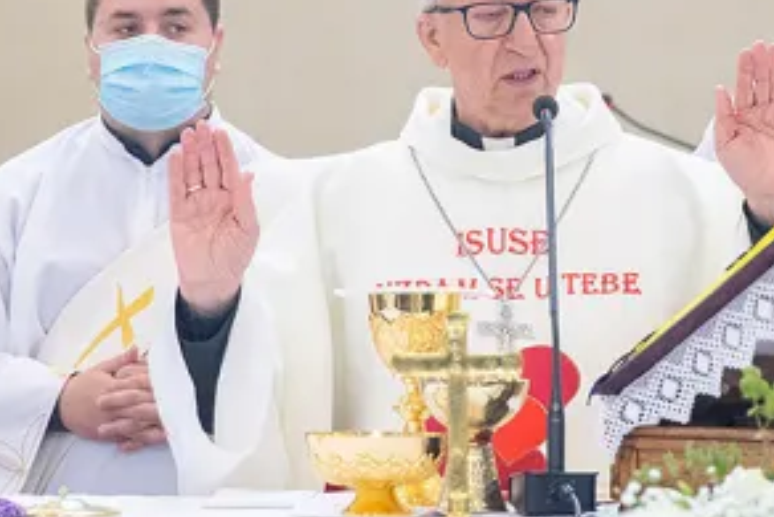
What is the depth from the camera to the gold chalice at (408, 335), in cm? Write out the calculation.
Opposite edges: (414, 290), (414, 432)
Actual span parallel to the image plane ≈ 19.8 cm
Span in pixels = 432 - 290 = 142 px
Focal length ≈ 5480 px
Depth = focal length · actual span / span in pixels = 5480 · 19.8 / 142 = 764.1 cm
